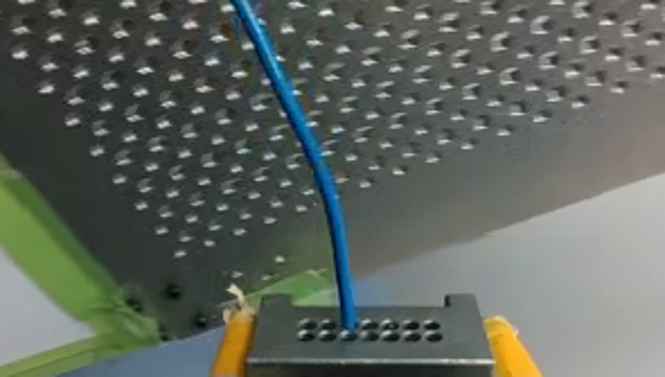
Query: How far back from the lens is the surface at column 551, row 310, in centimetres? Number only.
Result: 45.5
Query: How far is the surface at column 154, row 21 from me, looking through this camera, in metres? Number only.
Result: 0.322
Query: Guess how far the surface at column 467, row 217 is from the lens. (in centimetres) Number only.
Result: 40.0
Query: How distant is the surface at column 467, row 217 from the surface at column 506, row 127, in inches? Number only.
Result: 2.4
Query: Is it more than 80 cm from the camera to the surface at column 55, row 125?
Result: No
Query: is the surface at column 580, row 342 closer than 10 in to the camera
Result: No
